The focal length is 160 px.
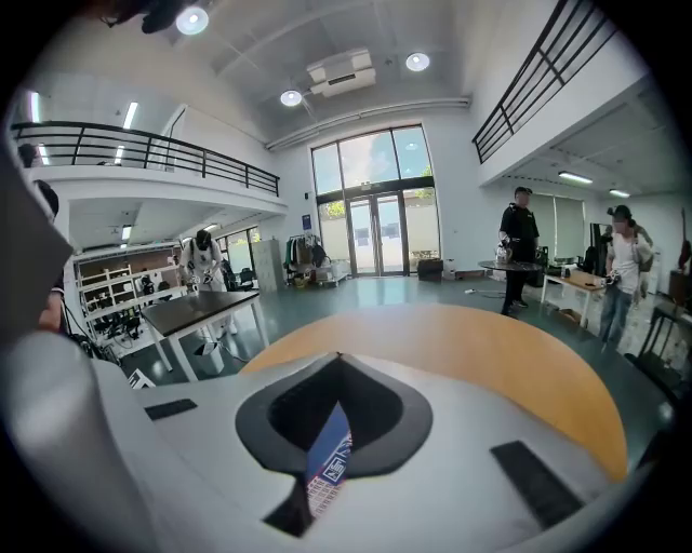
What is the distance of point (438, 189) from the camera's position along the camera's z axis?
3.314 meters

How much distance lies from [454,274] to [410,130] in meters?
3.968

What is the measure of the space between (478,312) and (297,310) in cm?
271.9

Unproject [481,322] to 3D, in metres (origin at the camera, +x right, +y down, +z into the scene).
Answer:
(0.475, 0.166, 0.443)

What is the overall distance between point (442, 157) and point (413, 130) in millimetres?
1161

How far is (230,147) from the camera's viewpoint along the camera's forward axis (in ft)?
9.436

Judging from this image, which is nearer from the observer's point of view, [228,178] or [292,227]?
[228,178]

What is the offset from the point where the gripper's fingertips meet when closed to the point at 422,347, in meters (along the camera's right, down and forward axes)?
(0.235, 0.157, 0.307)

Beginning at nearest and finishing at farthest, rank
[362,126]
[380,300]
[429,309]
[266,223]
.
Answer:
[429,309] < [380,300] < [362,126] < [266,223]

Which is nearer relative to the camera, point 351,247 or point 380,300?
point 380,300

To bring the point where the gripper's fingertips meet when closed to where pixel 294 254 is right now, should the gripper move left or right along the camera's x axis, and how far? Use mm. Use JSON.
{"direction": "left", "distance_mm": 1318}

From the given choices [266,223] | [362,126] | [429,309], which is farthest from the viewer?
[266,223]

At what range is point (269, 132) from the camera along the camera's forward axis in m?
3.736

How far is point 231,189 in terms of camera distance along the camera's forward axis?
9.213 feet

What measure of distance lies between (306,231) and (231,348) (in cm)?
364.5

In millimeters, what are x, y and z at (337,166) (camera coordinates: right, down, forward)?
(-122, -3050, 4153)

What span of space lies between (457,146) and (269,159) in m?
5.216

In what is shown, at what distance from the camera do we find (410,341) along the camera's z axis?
451 mm

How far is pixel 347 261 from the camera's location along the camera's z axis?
4.650m

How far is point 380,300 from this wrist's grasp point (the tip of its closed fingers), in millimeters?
2789

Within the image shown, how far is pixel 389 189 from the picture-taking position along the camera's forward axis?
152.68 inches

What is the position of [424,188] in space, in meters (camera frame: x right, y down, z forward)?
(2.094, -2.178, 3.620)

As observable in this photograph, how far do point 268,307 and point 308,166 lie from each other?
3975 mm

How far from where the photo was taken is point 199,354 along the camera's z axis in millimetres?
1177

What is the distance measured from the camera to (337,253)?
472.2cm

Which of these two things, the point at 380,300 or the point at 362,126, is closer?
the point at 380,300

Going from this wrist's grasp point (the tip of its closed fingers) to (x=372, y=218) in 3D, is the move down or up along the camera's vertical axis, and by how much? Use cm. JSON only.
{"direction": "up", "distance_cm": 154.0}
